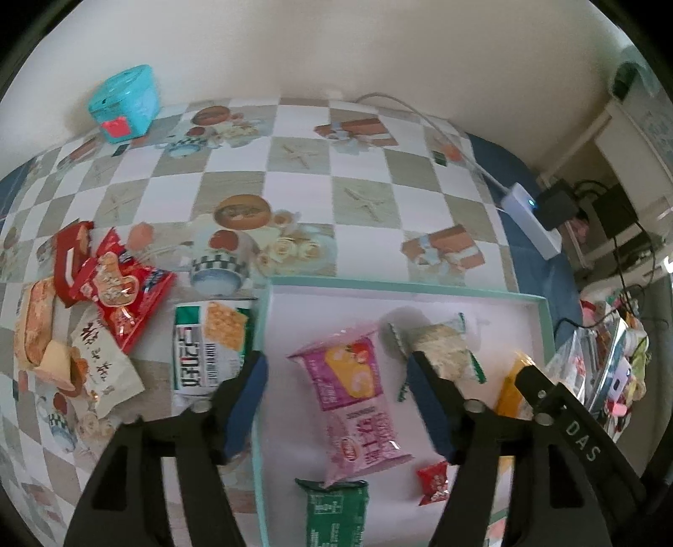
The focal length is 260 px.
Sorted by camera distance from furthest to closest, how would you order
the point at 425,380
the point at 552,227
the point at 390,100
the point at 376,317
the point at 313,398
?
the point at 390,100 → the point at 552,227 → the point at 376,317 → the point at 313,398 → the point at 425,380

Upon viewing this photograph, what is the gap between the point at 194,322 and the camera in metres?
0.153

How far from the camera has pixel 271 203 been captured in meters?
0.225

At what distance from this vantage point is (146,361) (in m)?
0.160

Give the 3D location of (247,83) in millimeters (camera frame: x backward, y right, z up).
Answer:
(-256, -120, 281)

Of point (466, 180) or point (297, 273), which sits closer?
point (297, 273)

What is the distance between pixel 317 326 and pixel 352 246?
0.078m

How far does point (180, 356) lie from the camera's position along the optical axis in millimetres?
145

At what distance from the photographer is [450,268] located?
0.241m

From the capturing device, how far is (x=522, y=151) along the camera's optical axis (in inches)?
14.66

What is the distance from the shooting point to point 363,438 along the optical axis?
0.139 meters

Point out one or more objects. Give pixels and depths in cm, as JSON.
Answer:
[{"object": "checkered tablecloth", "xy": [295, 202], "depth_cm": 23.0}, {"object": "shallow teal-rimmed box", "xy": [542, 320], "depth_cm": 22.4}]

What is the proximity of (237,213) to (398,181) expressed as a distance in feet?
0.567

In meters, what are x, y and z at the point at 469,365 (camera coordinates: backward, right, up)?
(-0.183, 0.108, -0.061)

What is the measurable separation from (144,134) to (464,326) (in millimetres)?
448

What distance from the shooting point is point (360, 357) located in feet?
0.526

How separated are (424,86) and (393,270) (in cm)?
29.8

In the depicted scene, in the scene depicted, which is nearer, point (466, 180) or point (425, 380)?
point (425, 380)
